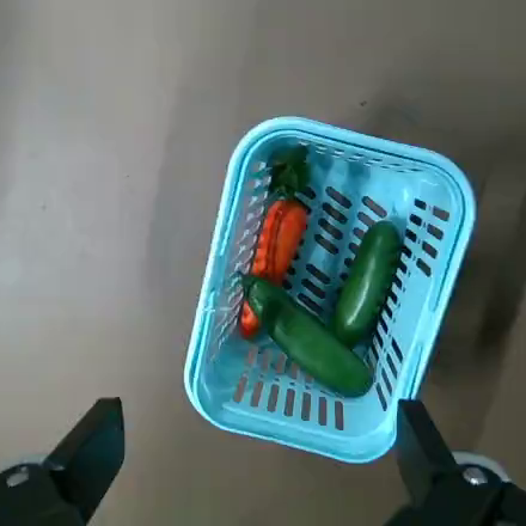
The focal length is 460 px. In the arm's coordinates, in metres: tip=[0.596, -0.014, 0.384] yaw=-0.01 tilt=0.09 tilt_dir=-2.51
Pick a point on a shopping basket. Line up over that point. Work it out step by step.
Shopping basket: pixel (430, 310)
Going straight down, the gripper lands at: (306, 233)
Gap right in the image ≈ 0.109 m
Gap up in the image ≈ -0.043 m
Image right, in the arm's axes = (cos(yaw), sin(yaw)) = (cos(-0.01), sin(-0.01)) = (1.000, -0.010)
Image up, in the arm's axes = (-sin(yaw), cos(yaw)) = (0.010, 1.000)
Move = gap right × image right + gap up × image up = 0.109 × (1.000, -0.010) + (-0.043) × (0.010, 1.000) = (0.109, -0.044) m
Target = tip + move = (0.596, -0.014) + (0.109, -0.044) = (0.705, -0.058) m
Length of the move = √(0.109² + (-0.044)²) = 0.118 m
Lined up before the move (within 0.02 m)? 0.118 ≥ 0.02, so no
